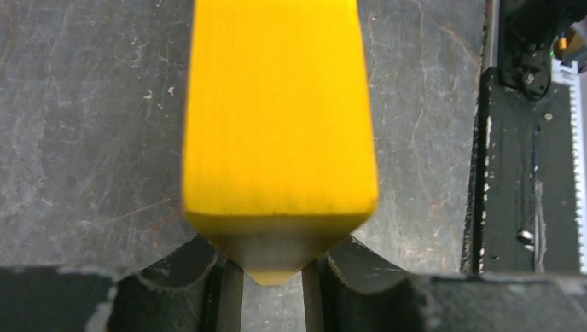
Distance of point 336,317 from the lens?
About 2.4 inches from the camera.
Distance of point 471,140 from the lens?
About 17.7 inches from the camera.
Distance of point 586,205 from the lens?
About 17.5 inches from the camera.
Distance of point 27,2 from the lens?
About 15.8 inches from the camera.
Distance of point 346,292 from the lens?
About 2.2 inches from the camera.
